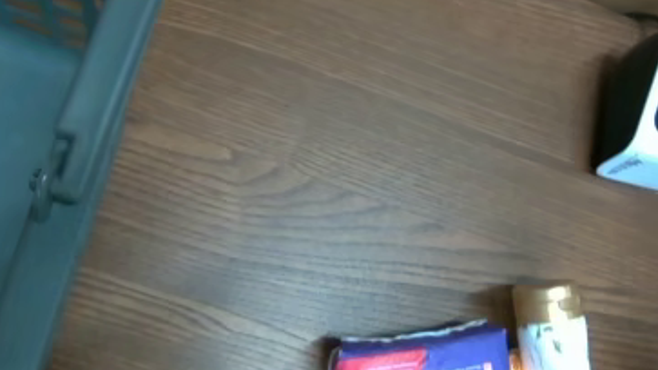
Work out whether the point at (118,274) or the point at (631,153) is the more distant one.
the point at (631,153)
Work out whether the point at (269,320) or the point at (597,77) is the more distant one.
the point at (597,77)
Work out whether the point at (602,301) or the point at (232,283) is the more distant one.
the point at (602,301)
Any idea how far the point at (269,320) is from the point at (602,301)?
about 29.6 centimetres
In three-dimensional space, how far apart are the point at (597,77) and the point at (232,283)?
about 38.6 centimetres
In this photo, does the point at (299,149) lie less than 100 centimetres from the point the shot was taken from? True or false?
true
